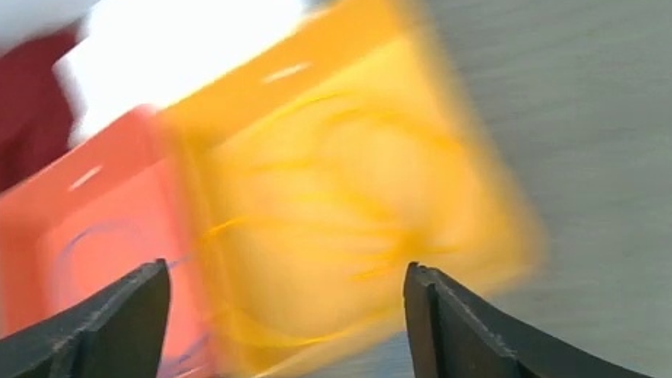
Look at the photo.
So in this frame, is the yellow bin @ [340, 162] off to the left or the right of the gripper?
right
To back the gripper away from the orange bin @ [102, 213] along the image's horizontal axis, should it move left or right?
right
